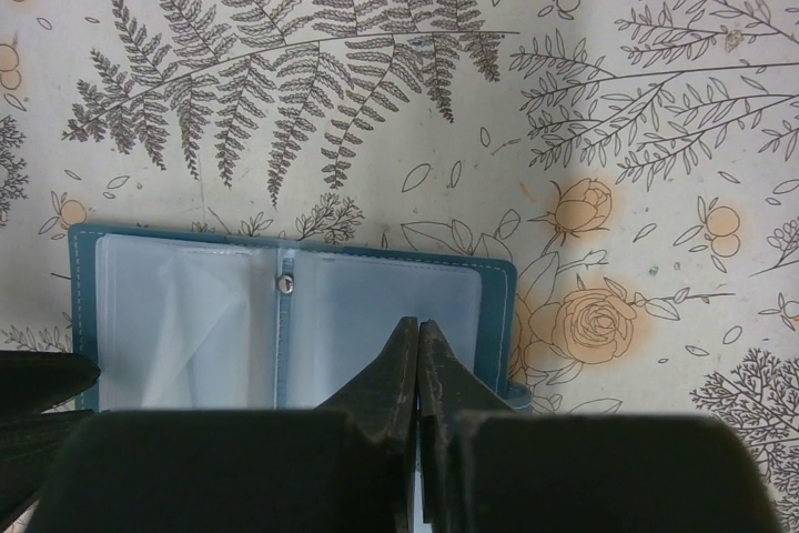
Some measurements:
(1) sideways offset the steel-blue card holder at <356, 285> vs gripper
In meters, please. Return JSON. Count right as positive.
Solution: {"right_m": -0.021}
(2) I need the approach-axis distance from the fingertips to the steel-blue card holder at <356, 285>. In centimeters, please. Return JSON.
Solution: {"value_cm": 1.9}
